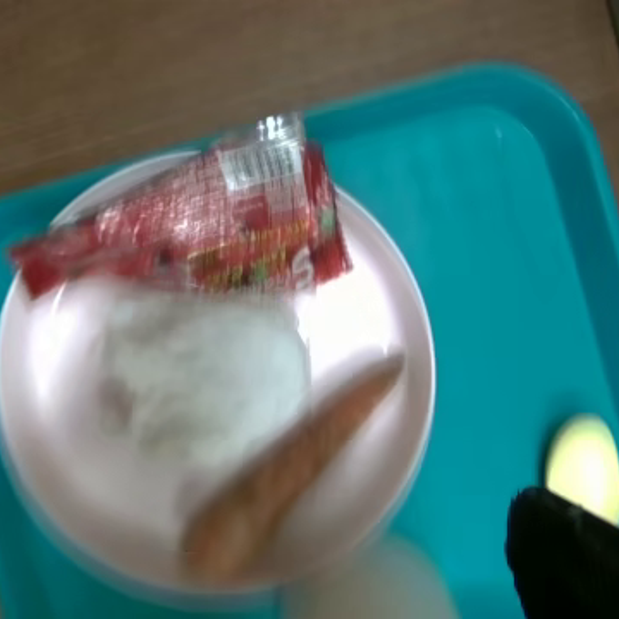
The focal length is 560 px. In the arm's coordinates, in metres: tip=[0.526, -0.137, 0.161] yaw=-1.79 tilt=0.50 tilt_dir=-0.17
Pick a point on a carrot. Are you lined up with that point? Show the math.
Carrot: pixel (286, 465)
Where the gripper would land: (251, 405)
Offset right in the picture ≈ 0.015 m
Offset up in the picture ≈ -0.023 m
Picture right, in the arm's axes = (cos(yaw), sin(yaw)) = (cos(-1.79), sin(-1.79)) = (-0.217, -0.976)
Picture up, in the arm's axes = (-sin(yaw), cos(yaw)) = (0.976, -0.217)
Move = offset right · picture right + offset up · picture up = 0.015 · (-0.217, -0.976) + (-0.023) · (0.976, -0.217) = (-0.026, -0.010) m
New position = tip + move = (0.526, -0.137) + (-0.026, -0.010) = (0.500, -0.147) m
Distance to move = √((-0.026)² + (-0.010)²) = 0.028 m
Lined up (within 0.02 m)? 0.028 ≥ 0.02, so no
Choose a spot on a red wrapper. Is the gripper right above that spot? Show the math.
Red wrapper: pixel (200, 227)
Where the gripper would land: (251, 405)
Offset right in the picture ≈ -0.020 m
Offset up in the picture ≈ 0.071 m
Picture right, in the arm's axes = (cos(yaw), sin(yaw)) = (cos(-1.79), sin(-1.79)) = (-0.217, -0.976)
Picture up, in the arm's axes = (-sin(yaw), cos(yaw)) = (0.976, -0.217)
Move = offset right · picture right + offset up · picture up = -0.020 · (-0.217, -0.976) + 0.071 · (0.976, -0.217) = (0.074, 0.004) m
New position = tip + move = (0.526, -0.137) + (0.074, 0.004) = (0.600, -0.133) m
Distance to move = √(0.074² + 0.004²) = 0.074 m
Lined up (within 0.02 m)? 0.074 ≥ 0.02, so no
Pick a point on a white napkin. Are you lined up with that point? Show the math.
White napkin: pixel (200, 368)
Where the gripper would land: (251, 405)
Offset right in the picture ≈ -0.021 m
Offset up in the picture ≈ 0.016 m
Picture right, in the arm's axes = (cos(yaw), sin(yaw)) = (cos(-1.79), sin(-1.79)) = (-0.217, -0.976)
Picture up, in the arm's axes = (-sin(yaw), cos(yaw)) = (0.976, -0.217)
Move = offset right · picture right + offset up · picture up = -0.021 · (-0.217, -0.976) + 0.016 · (0.976, -0.217) = (0.020, 0.017) m
New position = tip + move = (0.526, -0.137) + (0.020, 0.017) = (0.546, -0.120) m
Distance to move = √(0.020² + 0.017²) = 0.026 m
Lined up (within 0.02 m)? 0.026 ≥ 0.02, so no
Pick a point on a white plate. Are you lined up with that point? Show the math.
White plate: pixel (38, 449)
Where the gripper would land: (251, 405)
Offset right in the picture ≈ -0.094 m
Offset up in the picture ≈ -0.021 m
Picture right, in the arm's axes = (cos(yaw), sin(yaw)) = (cos(-1.79), sin(-1.79)) = (-0.217, -0.976)
Picture up, in the arm's axes = (-sin(yaw), cos(yaw)) = (0.976, -0.217)
Move = offset right · picture right + offset up · picture up = -0.094 · (-0.217, -0.976) + (-0.021) · (0.976, -0.217) = (0.000, 0.096) m
New position = tip + move = (0.526, -0.137) + (0.000, 0.096) = (0.526, -0.041) m
Distance to move = √(0.000² + 0.096²) = 0.096 m
Lined up (within 0.02 m)? 0.096 ≥ 0.02, so no
